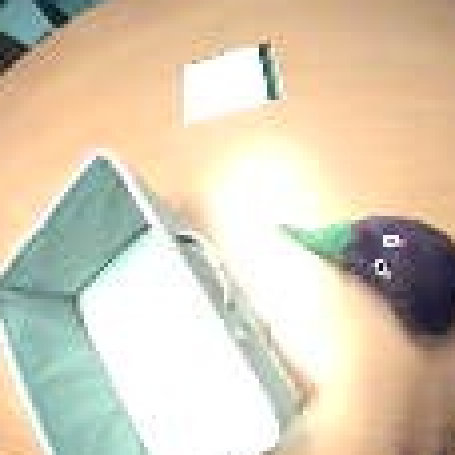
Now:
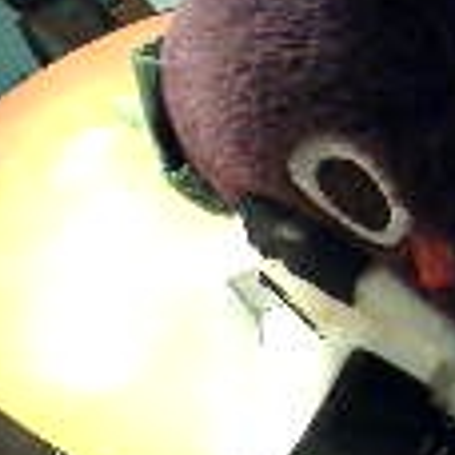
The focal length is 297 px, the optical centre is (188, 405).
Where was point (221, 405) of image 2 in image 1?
hidden
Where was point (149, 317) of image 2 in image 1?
hidden
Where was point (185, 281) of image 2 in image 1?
hidden
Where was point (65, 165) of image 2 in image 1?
out of view
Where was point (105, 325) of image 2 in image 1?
[0, 349]
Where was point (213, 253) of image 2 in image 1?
hidden
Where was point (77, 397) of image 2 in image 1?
out of view
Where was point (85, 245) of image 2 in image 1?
out of view
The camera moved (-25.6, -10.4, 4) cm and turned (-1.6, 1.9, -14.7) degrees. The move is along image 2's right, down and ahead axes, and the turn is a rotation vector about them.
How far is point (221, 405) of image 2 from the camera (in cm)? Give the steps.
In image 1: hidden, so can't triangulate
Depth by eye ≈ 47.7 cm
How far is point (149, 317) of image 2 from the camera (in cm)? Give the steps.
In image 1: hidden, so can't triangulate
Depth by eye ≈ 53.3 cm
